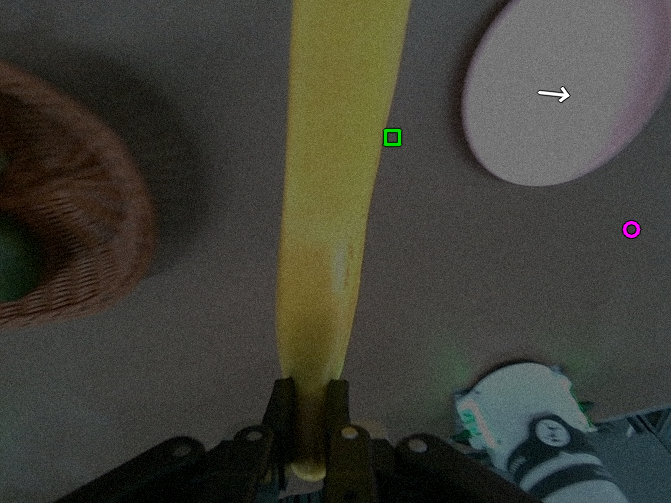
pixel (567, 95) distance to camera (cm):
39.4
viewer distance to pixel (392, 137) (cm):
40.5
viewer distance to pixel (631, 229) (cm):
51.3
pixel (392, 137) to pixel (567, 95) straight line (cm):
17.6
